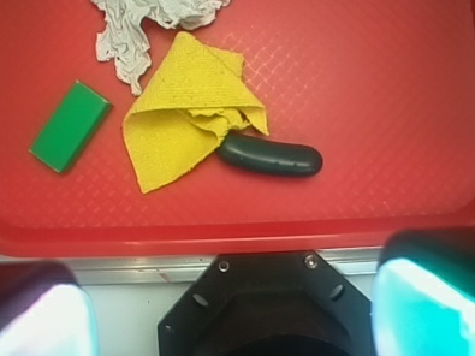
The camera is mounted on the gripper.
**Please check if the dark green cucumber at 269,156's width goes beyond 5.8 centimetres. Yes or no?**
no

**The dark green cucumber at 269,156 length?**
6.9 centimetres

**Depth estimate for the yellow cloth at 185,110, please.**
26.0 centimetres

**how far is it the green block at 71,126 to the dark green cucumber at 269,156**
13.7 centimetres

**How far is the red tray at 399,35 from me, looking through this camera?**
29.5 centimetres

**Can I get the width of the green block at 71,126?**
3.1 centimetres

